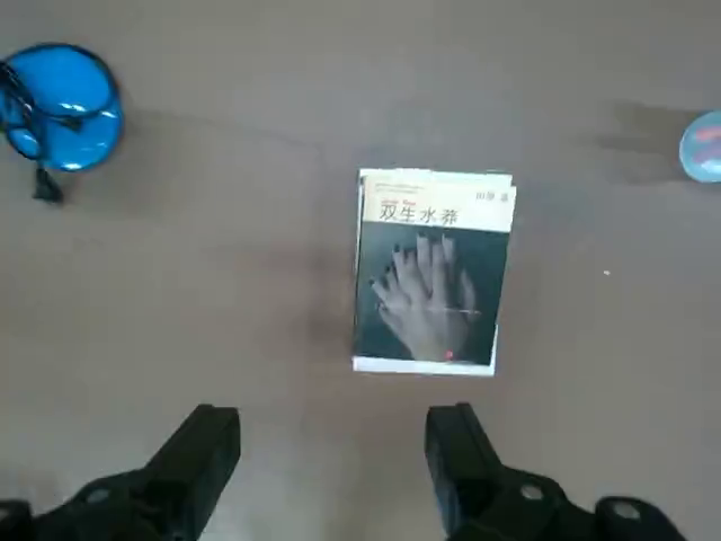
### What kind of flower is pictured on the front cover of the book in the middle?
The cover doesn't picture a flower; it shows hands.

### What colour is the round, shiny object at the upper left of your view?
It is bright blue.

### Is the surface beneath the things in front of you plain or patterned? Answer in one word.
Plain.

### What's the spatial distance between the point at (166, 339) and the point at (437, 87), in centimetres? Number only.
46.5

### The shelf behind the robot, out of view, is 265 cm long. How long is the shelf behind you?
The shelf behind me is 265 cm long.

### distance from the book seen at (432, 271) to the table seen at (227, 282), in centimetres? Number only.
25.9

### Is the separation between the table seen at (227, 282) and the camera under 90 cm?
Yes

